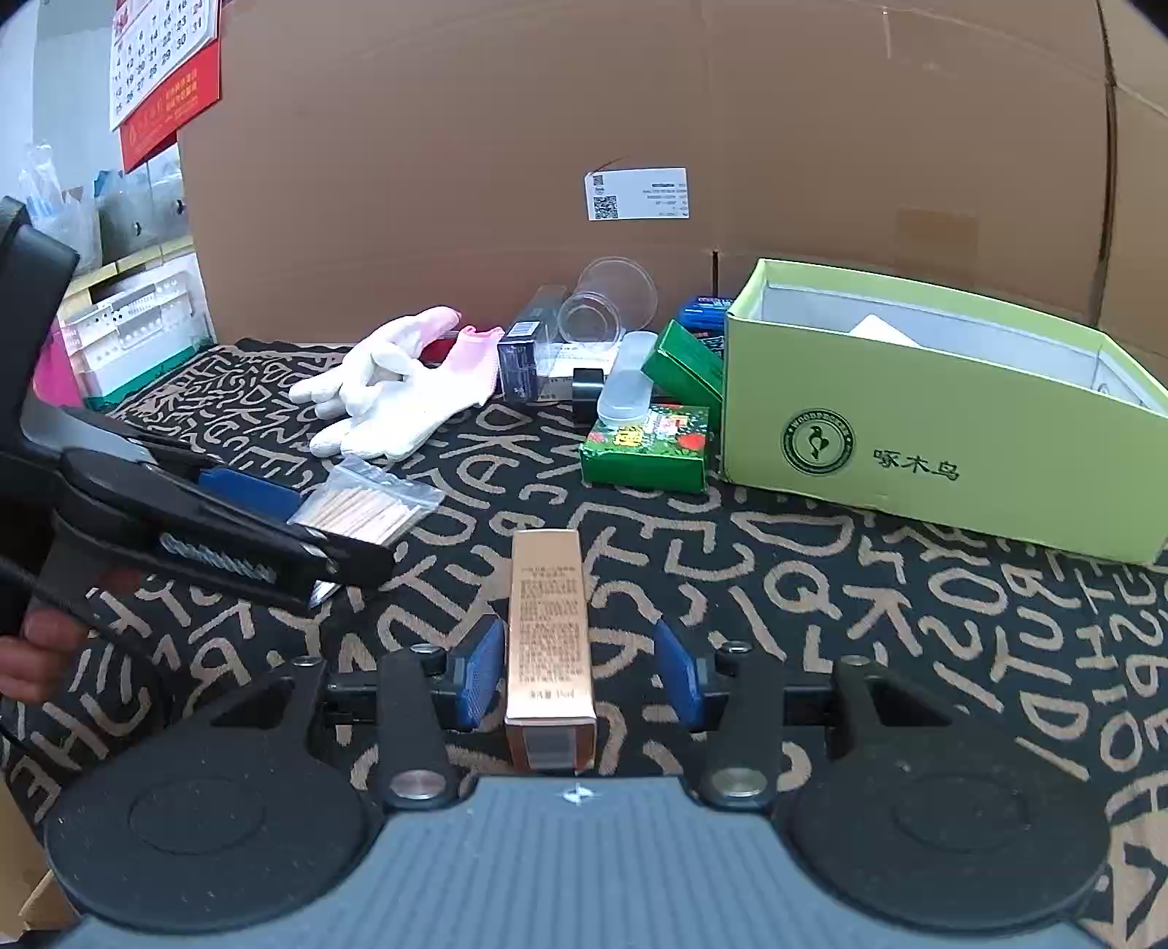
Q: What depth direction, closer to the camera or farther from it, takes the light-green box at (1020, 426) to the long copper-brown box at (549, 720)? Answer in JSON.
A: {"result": "closer"}
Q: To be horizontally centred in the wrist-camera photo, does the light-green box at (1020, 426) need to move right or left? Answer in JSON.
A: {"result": "left"}
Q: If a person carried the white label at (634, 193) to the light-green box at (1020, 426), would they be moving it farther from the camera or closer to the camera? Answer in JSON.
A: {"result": "closer"}
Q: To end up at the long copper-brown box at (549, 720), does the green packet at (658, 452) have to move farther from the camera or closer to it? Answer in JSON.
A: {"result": "closer"}
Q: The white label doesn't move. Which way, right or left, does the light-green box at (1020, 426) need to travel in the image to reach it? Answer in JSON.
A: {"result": "left"}
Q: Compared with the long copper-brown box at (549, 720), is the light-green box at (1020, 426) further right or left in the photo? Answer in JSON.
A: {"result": "right"}
